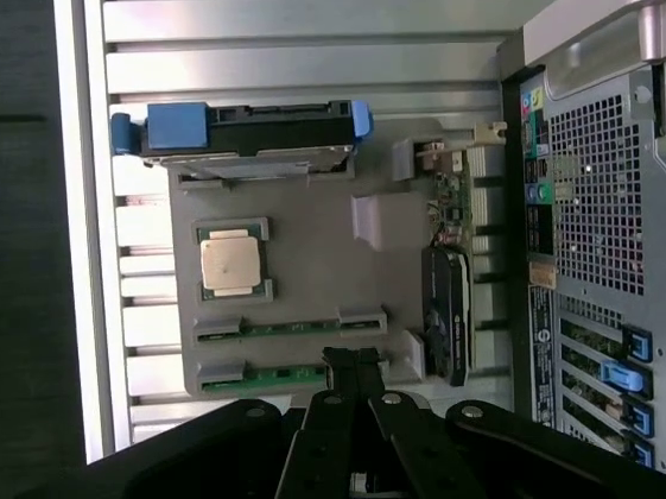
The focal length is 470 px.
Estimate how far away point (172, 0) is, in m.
0.366
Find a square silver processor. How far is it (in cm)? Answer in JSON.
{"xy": [229, 263], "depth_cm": 35.1}
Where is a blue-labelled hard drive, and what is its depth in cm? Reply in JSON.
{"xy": [252, 134], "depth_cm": 21.8}
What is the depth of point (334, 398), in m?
0.109
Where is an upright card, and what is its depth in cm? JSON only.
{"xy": [446, 309], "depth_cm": 30.8}
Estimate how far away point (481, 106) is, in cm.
38.4
